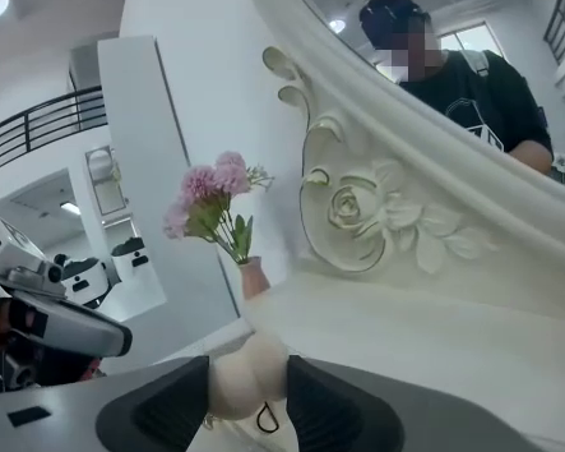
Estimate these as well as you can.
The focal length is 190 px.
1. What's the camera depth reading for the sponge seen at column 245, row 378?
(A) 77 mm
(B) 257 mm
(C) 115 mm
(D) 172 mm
A
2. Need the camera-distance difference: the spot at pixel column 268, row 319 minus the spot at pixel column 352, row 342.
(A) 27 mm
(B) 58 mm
B
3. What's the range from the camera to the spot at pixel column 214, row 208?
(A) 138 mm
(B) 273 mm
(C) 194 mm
B
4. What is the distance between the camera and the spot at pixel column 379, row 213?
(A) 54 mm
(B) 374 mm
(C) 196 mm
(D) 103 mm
C
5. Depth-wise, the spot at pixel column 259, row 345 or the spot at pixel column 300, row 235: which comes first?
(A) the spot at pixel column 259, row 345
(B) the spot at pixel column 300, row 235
A
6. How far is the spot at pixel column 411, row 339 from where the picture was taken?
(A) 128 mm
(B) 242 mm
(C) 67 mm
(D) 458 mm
A
